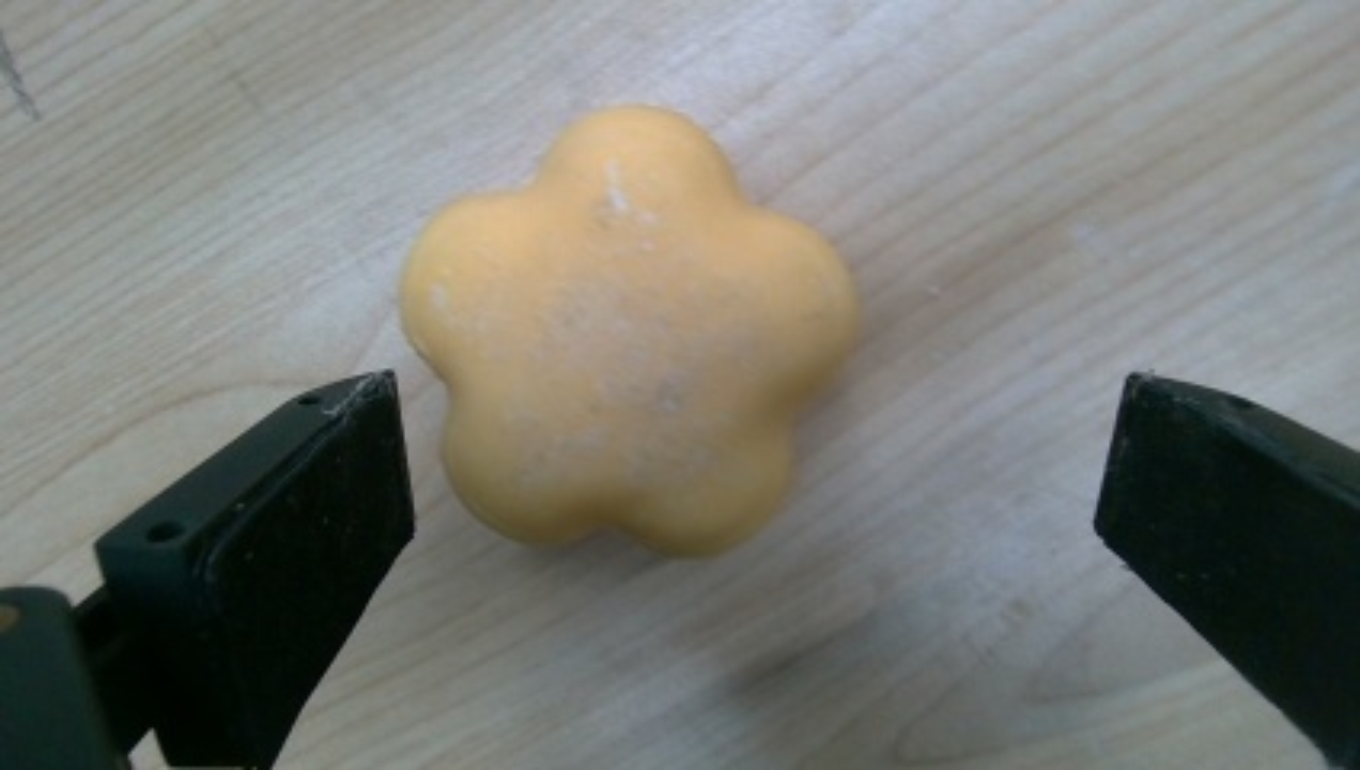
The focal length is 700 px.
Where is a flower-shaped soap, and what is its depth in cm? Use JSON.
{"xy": [630, 316], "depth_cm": 9.5}
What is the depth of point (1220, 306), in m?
0.121
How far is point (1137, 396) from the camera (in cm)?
8.1
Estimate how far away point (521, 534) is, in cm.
9.9
